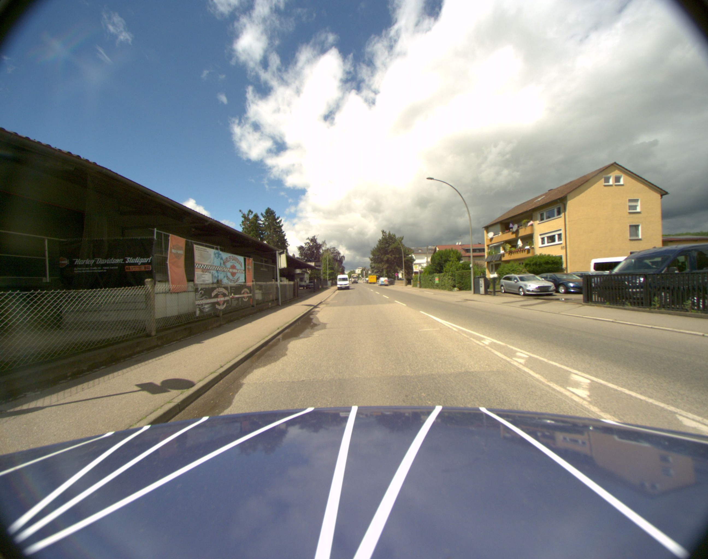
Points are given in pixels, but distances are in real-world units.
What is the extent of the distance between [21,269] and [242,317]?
6360mm

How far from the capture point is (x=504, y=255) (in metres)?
35.0

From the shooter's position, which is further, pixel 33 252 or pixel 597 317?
pixel 597 317

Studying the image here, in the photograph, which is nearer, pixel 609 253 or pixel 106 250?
pixel 106 250

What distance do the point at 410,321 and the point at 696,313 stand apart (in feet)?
28.1

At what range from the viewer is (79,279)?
248 inches

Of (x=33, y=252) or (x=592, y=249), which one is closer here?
(x=33, y=252)

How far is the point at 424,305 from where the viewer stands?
49.3 feet

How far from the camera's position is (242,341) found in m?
6.79

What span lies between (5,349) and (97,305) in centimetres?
170

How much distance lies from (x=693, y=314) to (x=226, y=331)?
1458 centimetres

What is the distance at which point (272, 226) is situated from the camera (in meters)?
68.0

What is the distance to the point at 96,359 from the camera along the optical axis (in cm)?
443

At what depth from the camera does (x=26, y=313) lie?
24.5 ft

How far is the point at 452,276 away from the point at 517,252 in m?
13.6

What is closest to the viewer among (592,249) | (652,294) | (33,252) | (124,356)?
(124,356)

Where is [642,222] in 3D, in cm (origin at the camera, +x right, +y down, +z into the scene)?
(2924, -608, 2528)

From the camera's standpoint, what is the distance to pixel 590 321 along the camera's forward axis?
8688 millimetres

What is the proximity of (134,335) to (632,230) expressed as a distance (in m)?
39.7

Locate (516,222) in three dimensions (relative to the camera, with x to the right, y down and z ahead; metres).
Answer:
(22.46, -8.29, 34.72)

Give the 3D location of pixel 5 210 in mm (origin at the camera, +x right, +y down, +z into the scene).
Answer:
(-10172, -2093, 7219)

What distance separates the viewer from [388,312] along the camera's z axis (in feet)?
40.8

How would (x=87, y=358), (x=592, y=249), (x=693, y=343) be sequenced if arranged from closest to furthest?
(x=87, y=358) < (x=693, y=343) < (x=592, y=249)
